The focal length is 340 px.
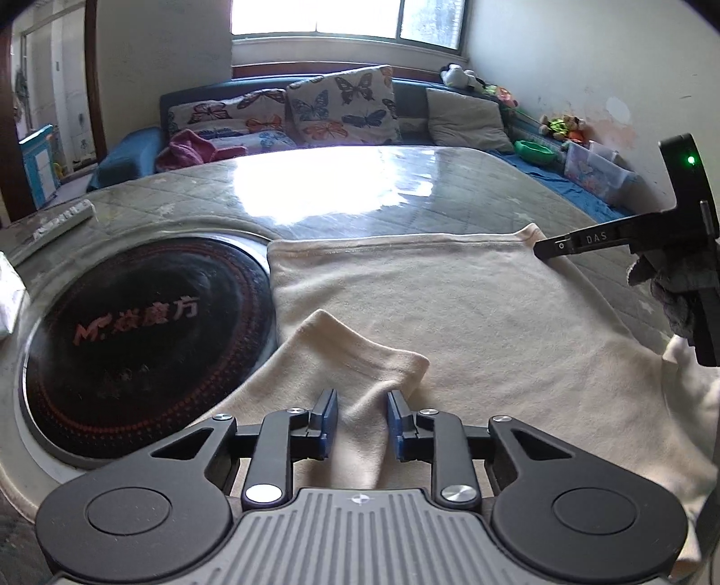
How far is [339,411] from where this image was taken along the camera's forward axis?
15.8 cm

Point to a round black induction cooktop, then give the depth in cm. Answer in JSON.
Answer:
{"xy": [149, 342], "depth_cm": 20.1}

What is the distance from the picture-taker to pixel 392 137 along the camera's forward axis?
172.2 cm

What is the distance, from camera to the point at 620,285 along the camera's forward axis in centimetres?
30.5

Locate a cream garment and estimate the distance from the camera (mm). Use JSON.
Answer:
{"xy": [450, 324], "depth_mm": 227}

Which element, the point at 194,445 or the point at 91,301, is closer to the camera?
the point at 194,445

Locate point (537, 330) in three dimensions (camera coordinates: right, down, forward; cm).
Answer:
(13.3, 0.9, 22.9)

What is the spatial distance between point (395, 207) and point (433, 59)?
2901 millimetres

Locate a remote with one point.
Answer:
(63, 222)

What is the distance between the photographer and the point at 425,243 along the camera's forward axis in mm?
295

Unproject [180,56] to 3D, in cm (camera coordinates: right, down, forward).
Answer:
(-96.5, -138.5, 117.3)

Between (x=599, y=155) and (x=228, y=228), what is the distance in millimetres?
2079

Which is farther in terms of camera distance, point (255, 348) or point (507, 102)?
point (507, 102)

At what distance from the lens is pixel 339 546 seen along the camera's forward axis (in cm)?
4.9

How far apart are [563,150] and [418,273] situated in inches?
84.14

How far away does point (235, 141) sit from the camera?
131.3cm

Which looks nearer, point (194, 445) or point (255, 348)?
point (194, 445)

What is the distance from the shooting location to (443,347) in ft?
0.69

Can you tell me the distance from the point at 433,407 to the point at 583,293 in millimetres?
209

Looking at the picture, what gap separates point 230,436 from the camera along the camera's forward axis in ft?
0.29
